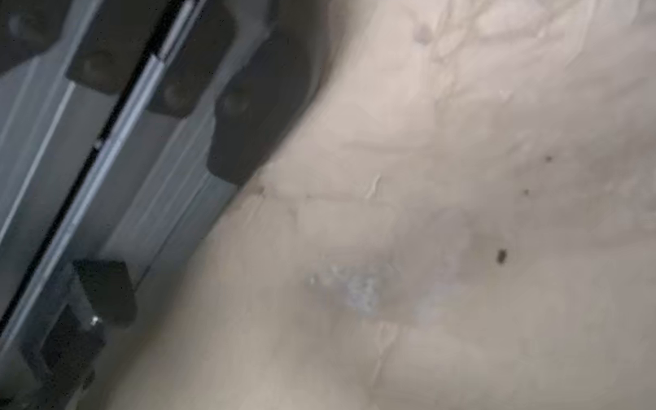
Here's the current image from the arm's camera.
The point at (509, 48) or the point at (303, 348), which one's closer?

The point at (509, 48).

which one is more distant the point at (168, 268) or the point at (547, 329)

The point at (168, 268).

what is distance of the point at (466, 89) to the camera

12.8 cm.

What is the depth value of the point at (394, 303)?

13.0 cm.

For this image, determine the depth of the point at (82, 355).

13.2 cm.

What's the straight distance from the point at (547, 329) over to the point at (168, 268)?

10.8 cm.

